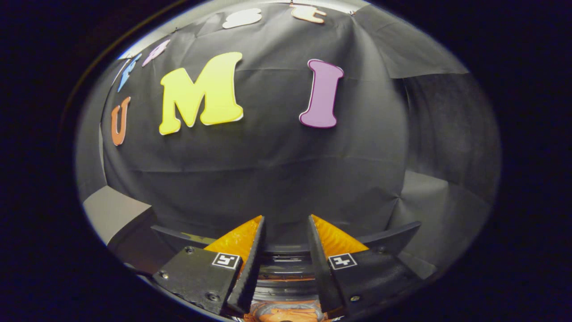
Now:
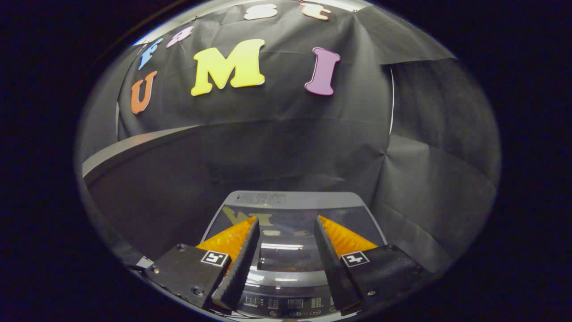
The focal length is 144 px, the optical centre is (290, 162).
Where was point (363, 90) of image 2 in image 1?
[372, 117]
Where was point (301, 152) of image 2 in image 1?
[298, 201]
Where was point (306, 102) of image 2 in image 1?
[302, 138]
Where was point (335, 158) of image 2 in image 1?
[339, 204]
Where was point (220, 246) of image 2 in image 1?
on the gripper
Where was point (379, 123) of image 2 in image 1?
[392, 159]
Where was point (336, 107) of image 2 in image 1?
[340, 141]
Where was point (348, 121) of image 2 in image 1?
[354, 160]
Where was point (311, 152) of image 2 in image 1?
[310, 200]
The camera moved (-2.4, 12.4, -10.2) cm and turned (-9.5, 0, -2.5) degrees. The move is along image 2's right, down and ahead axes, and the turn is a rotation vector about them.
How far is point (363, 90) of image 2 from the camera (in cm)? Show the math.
In image 1: (372, 117)
Lens distortion: too large to triangulate
Depth ≈ 46.9 cm
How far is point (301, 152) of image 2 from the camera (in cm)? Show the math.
In image 1: (298, 201)
Lens distortion: too large to triangulate
Depth ≈ 61.3 cm
